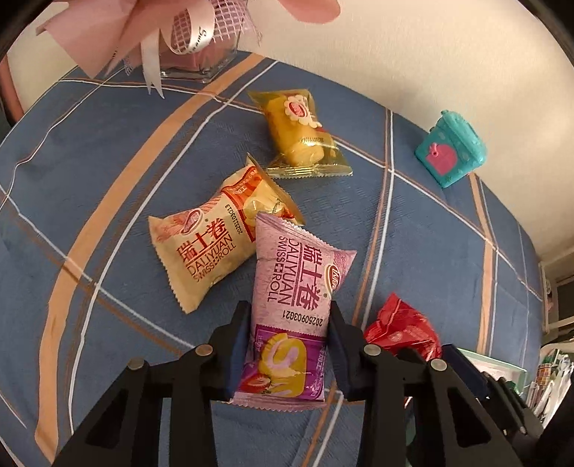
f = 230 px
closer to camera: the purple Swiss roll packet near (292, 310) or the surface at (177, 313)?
the purple Swiss roll packet near (292, 310)
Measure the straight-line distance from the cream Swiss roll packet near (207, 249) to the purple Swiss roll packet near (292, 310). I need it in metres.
0.062 metres
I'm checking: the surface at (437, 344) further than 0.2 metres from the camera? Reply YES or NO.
NO
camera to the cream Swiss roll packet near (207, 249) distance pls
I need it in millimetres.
127 millimetres
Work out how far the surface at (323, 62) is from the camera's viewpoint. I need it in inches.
11.2 inches
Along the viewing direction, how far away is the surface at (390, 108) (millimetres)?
315 millimetres
